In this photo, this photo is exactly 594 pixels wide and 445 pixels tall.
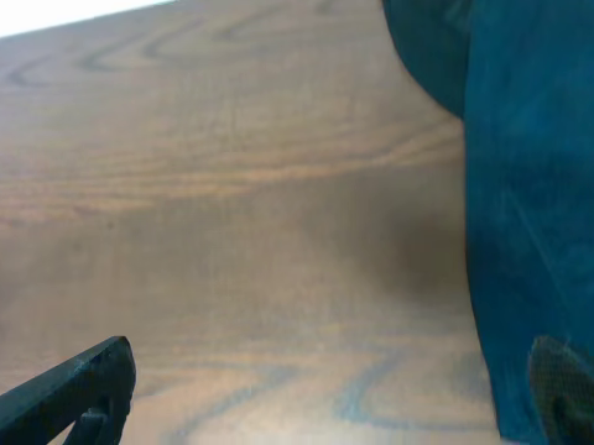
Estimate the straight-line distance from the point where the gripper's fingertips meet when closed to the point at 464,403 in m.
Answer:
0.252

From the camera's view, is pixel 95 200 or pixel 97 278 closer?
pixel 97 278

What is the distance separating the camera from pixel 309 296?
35.5 centimetres

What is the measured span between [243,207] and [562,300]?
0.293 meters

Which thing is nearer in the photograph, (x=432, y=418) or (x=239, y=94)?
(x=432, y=418)

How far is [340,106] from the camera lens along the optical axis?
43.9 cm

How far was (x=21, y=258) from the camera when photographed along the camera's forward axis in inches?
17.56

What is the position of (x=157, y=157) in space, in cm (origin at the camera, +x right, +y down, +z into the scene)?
(-15.6, -7.3, 46.6)

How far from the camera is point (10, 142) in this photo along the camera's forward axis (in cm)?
53.2

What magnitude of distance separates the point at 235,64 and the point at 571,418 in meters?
0.506

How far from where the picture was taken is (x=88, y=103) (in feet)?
1.749

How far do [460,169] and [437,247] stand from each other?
84mm

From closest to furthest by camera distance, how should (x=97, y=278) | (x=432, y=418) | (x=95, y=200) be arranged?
(x=432, y=418) < (x=97, y=278) < (x=95, y=200)

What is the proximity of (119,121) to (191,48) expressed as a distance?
0.441ft

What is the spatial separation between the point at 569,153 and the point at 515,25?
0.154m

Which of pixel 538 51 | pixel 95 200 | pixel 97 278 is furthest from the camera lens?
pixel 95 200

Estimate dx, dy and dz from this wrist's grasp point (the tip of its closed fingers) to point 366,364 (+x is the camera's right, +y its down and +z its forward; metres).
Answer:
(0.050, 0.080, 0.226)

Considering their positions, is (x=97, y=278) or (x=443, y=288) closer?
(x=443, y=288)

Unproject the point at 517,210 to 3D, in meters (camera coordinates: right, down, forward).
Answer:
(0.189, -0.010, 0.329)

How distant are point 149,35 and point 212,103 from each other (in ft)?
0.582

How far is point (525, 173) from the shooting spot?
0.337 metres

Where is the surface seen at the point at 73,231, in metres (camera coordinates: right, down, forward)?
(-0.237, 0.010, 0.446)

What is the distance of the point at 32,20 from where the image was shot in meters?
0.626

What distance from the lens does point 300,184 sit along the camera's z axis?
408 millimetres

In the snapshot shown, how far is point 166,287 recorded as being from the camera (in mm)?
391

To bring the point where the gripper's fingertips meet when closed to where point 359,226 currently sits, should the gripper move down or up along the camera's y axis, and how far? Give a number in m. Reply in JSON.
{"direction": "up", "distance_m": 0.030}

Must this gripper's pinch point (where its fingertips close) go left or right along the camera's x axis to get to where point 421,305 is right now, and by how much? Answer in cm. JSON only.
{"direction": "right", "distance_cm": 9.7}
